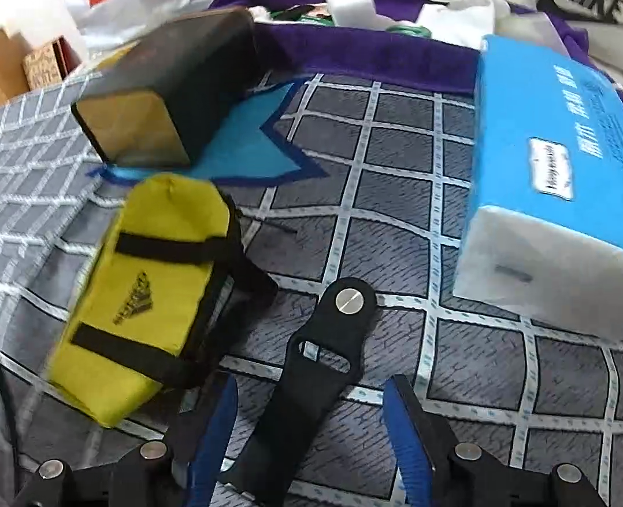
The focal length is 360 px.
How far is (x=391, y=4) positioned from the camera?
1.069 feet

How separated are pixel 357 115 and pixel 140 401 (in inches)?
7.71

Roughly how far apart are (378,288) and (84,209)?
187 mm

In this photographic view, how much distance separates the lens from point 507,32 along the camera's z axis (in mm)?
235

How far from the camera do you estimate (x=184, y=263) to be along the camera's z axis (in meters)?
0.139

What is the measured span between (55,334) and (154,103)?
13.2 cm

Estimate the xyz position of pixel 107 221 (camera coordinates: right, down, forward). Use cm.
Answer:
(-12.2, -2.2, 18.9)

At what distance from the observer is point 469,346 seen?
0.123m

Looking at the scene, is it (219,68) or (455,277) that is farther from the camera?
(219,68)

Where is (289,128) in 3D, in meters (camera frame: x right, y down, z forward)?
(-0.013, -0.078, 0.211)

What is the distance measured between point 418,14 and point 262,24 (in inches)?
7.48

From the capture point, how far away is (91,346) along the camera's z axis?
12.3cm

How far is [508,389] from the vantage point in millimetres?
111

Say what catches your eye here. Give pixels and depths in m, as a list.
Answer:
- flat black strap [302,395]: 0.121 m

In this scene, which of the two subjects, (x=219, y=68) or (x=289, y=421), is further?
(x=219, y=68)

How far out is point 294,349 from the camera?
131 mm

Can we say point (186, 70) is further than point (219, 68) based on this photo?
No

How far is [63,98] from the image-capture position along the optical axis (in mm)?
299
